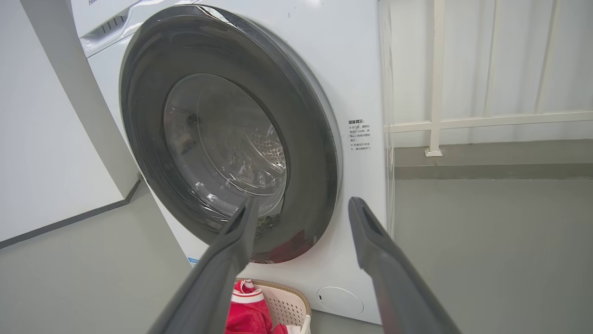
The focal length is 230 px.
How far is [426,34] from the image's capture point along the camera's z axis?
0.829 metres

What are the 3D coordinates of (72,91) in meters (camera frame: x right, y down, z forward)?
(-1.279, -0.433, 1.264)

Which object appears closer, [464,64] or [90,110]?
[464,64]

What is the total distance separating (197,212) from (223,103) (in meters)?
0.249

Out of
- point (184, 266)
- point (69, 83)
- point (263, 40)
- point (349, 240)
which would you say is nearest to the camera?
point (263, 40)

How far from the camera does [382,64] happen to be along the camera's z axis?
0.924ft

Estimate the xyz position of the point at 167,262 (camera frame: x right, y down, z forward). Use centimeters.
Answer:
(-49.4, 37.0, 87.2)

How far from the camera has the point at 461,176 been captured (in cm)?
93.3

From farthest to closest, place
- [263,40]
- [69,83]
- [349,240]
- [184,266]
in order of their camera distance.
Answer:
[69,83], [184,266], [349,240], [263,40]

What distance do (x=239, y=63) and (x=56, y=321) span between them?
1.032m

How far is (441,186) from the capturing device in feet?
3.073

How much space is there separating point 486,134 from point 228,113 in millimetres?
1147

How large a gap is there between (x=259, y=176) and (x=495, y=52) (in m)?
0.996

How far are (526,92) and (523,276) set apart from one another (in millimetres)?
724

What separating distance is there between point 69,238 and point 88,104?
2.608 feet

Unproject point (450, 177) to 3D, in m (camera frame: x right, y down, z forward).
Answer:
(0.658, 0.046, 0.953)

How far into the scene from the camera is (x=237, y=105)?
1.323 ft

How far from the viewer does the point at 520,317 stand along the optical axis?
1.455 ft

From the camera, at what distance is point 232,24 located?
0.274 meters

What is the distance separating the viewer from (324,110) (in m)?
0.299

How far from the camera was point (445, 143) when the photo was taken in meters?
1.077

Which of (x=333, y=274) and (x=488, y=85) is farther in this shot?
(x=488, y=85)
